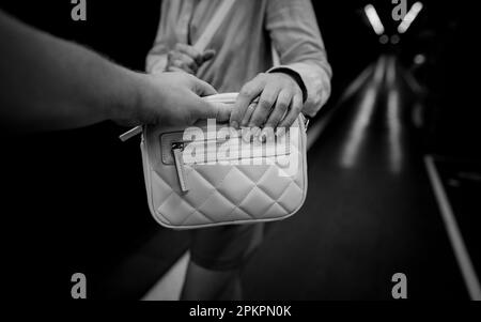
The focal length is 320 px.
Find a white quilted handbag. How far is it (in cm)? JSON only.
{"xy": [222, 173], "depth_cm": 44.1}
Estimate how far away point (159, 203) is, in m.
0.440
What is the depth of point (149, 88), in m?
0.333
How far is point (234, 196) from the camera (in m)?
0.449
